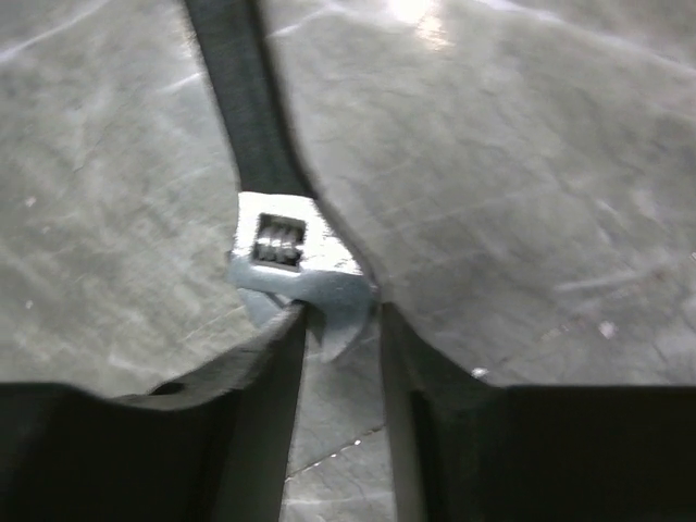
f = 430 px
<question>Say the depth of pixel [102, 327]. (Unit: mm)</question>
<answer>170 mm.</answer>
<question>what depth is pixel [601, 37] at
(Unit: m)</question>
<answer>0.116 m.</answer>
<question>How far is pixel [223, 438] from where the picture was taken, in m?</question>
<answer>0.056 m.</answer>
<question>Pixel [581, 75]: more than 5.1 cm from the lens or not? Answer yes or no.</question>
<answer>Yes.</answer>
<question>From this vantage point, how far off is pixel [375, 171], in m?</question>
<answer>0.136 m.</answer>
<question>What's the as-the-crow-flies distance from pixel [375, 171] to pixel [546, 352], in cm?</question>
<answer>8.6 cm.</answer>
